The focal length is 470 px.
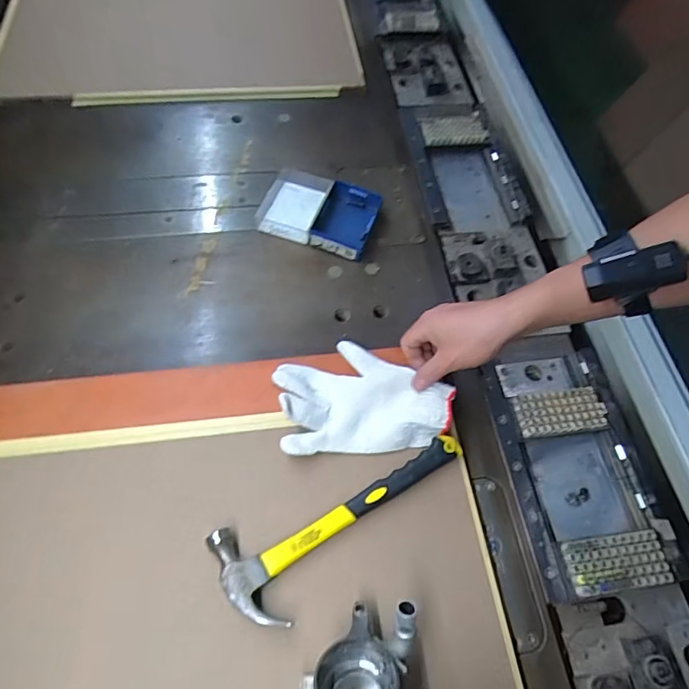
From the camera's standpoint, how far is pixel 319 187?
0.709 m

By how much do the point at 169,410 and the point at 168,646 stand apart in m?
0.230

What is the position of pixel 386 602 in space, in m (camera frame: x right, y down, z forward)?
(0.040, 0.249, 0.449)

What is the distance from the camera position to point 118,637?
1.460ft

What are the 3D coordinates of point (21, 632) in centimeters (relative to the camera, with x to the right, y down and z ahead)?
(-30.7, 27.4, 44.3)

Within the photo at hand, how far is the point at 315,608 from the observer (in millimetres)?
441

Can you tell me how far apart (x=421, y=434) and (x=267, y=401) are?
0.178 meters

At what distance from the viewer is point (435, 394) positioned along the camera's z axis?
0.526m

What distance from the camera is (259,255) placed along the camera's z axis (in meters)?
0.657

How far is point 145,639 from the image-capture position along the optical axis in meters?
0.445

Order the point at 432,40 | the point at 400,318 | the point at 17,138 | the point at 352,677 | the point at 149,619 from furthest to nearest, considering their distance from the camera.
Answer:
the point at 432,40 → the point at 17,138 → the point at 400,318 → the point at 149,619 → the point at 352,677

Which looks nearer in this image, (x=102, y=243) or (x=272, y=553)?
(x=272, y=553)

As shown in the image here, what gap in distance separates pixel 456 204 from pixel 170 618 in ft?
2.201

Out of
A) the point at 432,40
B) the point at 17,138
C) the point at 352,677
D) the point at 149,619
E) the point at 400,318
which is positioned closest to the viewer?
the point at 352,677

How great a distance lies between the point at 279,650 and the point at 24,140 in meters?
0.788

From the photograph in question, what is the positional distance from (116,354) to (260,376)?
182mm

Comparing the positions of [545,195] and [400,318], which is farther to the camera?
[545,195]

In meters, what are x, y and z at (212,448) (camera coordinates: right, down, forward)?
(-0.145, 0.115, 0.511)

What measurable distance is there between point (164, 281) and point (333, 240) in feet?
0.777

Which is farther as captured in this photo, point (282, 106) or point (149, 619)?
point (282, 106)

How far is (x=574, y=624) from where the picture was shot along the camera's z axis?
0.477 meters

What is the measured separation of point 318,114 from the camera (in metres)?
0.818

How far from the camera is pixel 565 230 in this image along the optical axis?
2.580 feet
